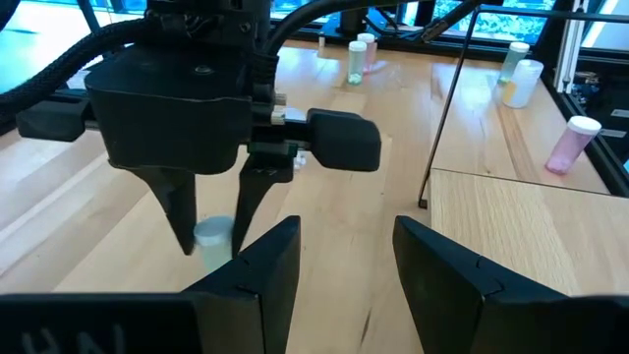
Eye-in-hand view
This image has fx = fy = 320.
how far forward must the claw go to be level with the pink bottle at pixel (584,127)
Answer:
Roughly 0.224m ahead of the tips.
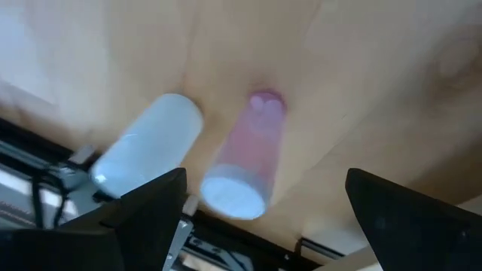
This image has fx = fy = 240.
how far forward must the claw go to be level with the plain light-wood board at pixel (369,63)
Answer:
Roughly 0.012m ahead of the tips.
